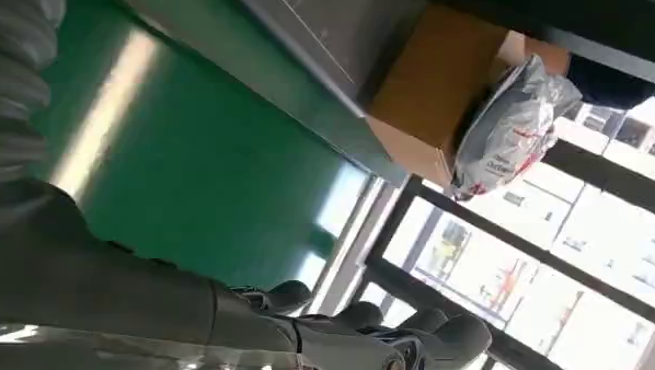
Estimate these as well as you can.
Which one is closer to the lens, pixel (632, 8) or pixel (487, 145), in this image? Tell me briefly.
Between pixel (632, 8) and pixel (487, 145), the one that comes first in depth is pixel (632, 8).
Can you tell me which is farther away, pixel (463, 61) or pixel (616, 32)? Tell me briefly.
Measured from the camera, the farther of pixel (463, 61) and pixel (616, 32) is pixel (463, 61).
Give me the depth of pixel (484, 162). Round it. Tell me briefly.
Relative to the camera, pixel (484, 162) sits at a depth of 0.52 m.
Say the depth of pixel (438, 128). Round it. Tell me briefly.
The distance from the camera to pixel (438, 128) is 0.54 m.
